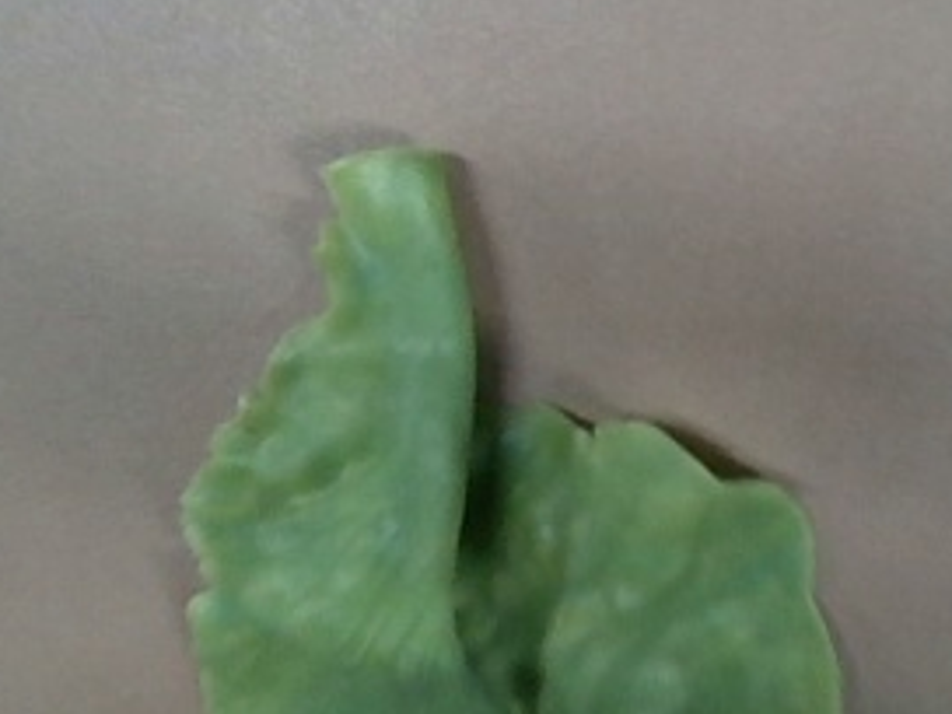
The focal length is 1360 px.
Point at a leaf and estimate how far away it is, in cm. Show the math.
Position in the image: (516, 652)
Edge pixels: (197, 639), (801, 518)
Size in pixels = √((801 − 197)² + (639 − 518)²) = 616 px
Actual size ≈ 9.7 cm
Depth = focal length × actual size / size in pixels = 1360 × 9.7 / 616 = 21.4 cm
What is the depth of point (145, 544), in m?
0.217
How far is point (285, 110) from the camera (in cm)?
20.2
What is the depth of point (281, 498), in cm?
20.6
